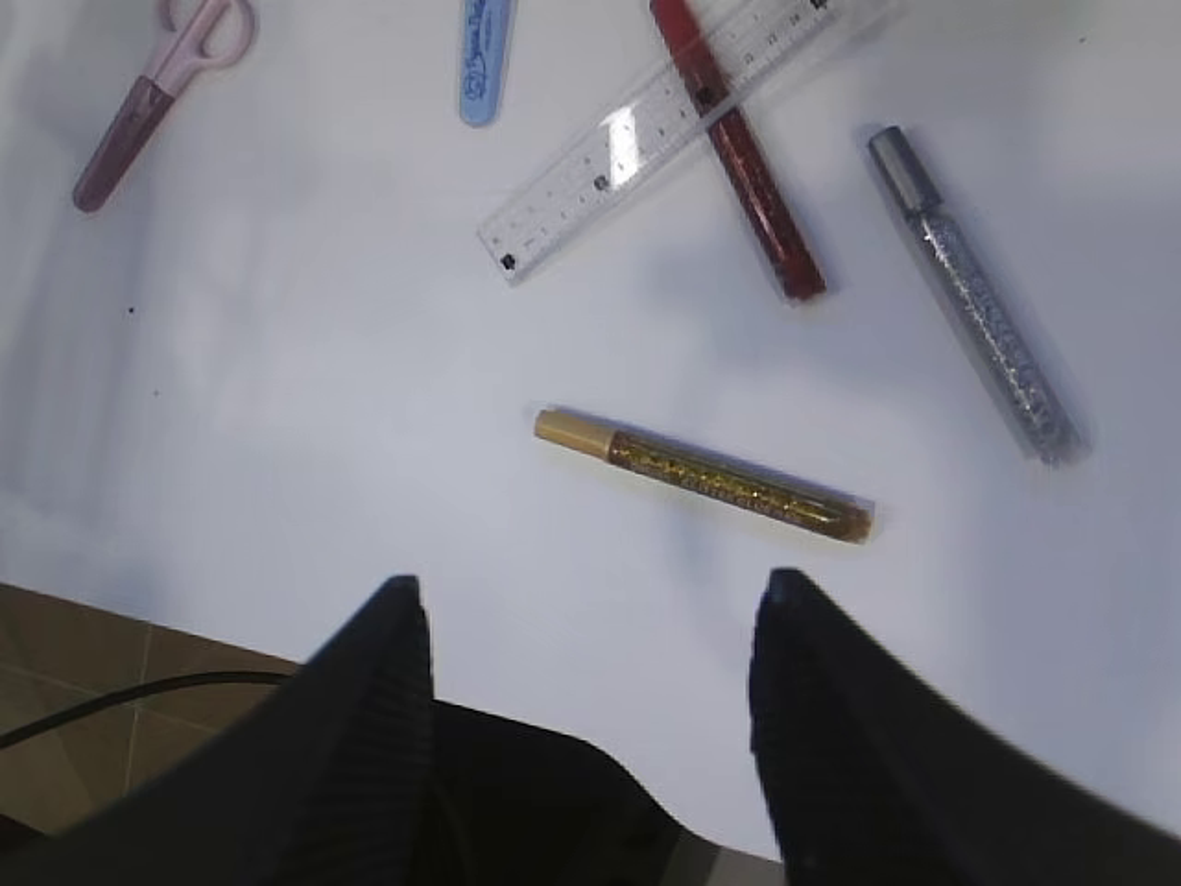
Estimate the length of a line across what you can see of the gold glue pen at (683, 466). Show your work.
True span ≈ 12.9 cm
Endpoints: (537, 419), (869, 526)
Apparent span = √((869 - 537)² + (526 - 419)²) = 349 px
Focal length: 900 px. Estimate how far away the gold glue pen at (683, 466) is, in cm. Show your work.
Depth = focal length × true span / apparent span = 900 × 12.9 / 349 = 33.3 cm
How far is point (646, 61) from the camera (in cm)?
35.5
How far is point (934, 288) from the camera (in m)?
0.324
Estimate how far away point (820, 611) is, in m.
0.103
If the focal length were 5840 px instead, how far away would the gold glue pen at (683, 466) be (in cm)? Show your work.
Depth = focal length × true span / apparent span = 5840 × 12.9 / 349 = 215.9 cm
